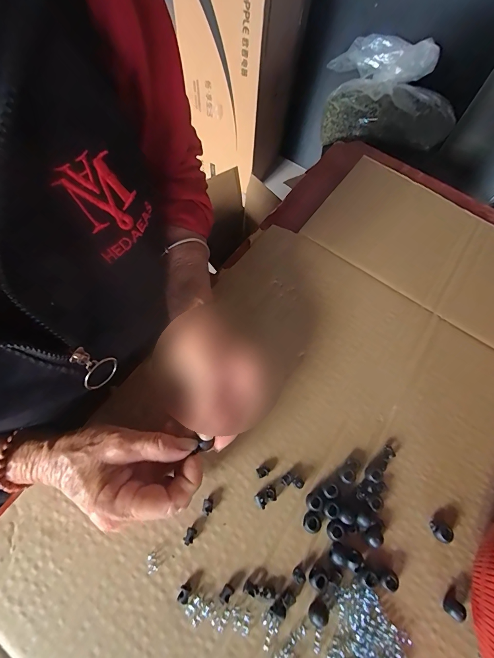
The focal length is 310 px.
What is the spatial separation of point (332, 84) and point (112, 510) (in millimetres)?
1199

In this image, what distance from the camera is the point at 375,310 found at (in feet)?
1.223

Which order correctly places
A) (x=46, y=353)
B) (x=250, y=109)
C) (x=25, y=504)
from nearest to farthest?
1. (x=46, y=353)
2. (x=25, y=504)
3. (x=250, y=109)

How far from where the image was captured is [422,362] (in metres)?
0.351

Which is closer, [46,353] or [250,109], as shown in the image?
[46,353]

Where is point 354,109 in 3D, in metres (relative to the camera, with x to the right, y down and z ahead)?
(0.259, -0.527, 0.752)

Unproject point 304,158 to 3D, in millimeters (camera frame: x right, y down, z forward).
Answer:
(217, -647, 1188)

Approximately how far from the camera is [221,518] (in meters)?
0.274

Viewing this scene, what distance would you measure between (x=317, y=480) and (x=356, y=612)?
0.318 feet

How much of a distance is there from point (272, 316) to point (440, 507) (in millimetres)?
244

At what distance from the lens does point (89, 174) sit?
16.5 cm

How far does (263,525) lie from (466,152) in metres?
1.311

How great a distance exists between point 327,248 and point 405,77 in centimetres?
66.6

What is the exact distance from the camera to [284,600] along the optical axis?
24.8 cm

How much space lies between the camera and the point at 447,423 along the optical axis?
320 millimetres

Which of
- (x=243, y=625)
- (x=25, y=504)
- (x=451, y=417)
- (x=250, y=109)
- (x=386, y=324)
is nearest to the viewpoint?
(x=243, y=625)

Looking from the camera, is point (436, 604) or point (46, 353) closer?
point (46, 353)

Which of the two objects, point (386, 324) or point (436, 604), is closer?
point (436, 604)

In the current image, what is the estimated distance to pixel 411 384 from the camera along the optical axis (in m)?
0.341

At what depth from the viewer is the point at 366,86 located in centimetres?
77.9

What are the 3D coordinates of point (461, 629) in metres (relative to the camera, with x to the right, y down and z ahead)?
(0.171, 0.240, 0.250)

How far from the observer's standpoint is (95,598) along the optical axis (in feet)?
0.805

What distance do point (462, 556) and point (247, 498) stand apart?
192mm
